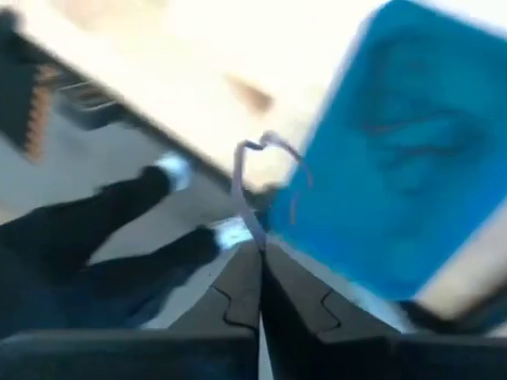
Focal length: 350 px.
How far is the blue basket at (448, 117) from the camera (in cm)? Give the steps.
Real size ≈ 13.9 cm
Opposite edges: (330, 102), (504, 196)
Size in pixels = √((504 − 330)² + (196 − 102)²) = 198 px
Depth = focal length × real size ÷ size in pixels = 350 × 13.9 ÷ 198 = 24.6 cm
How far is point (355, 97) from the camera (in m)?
0.28
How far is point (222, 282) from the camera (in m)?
0.08
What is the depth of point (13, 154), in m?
1.90
